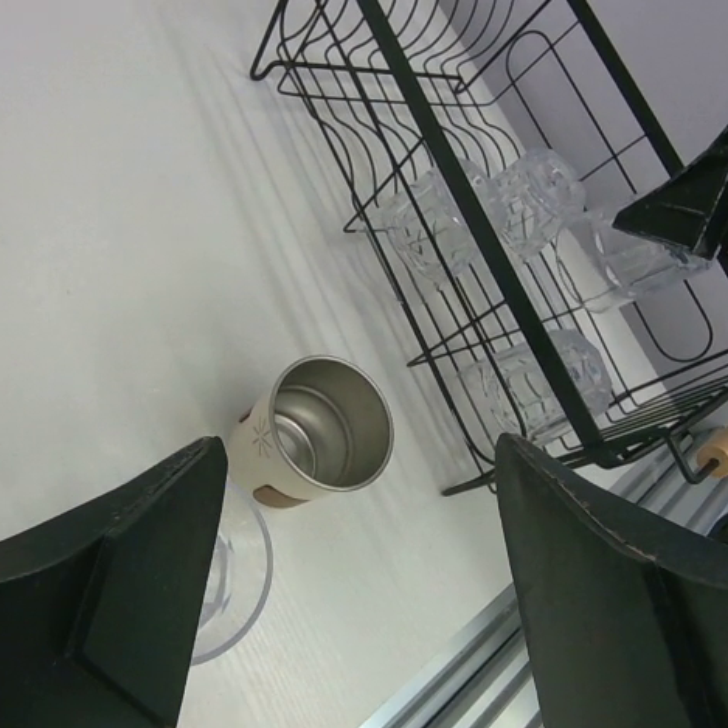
Q1. How much left-right adjustment before the fingers are lined up with the cup @ (317, 438)? A rough figure will do.
A1. Left by 26 mm

Q2. How far are the fingers' ends from the rack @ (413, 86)? A rough figure will do.
A2. 298 mm

Q3. What's the remaining forward stroke to the cup @ (317, 438)? A rough figure will do.
A3. 137 mm

